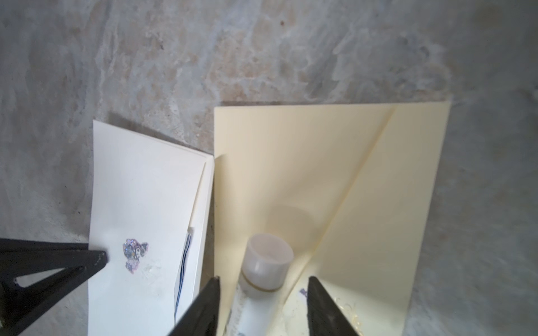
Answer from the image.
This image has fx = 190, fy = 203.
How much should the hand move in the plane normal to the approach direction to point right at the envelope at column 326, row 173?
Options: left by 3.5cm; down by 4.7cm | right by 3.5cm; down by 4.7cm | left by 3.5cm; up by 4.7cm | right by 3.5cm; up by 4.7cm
right by 3.5cm; up by 4.7cm

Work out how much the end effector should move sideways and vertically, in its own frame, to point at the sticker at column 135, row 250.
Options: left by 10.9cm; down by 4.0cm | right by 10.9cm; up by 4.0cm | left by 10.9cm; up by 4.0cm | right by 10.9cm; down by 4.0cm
left by 10.9cm; down by 4.0cm

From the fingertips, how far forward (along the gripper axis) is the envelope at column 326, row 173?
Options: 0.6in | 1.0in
1.0in

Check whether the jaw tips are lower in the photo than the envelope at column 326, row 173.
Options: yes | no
yes

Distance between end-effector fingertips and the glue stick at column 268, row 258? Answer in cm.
1.6cm

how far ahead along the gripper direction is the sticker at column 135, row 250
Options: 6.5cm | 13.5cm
6.5cm

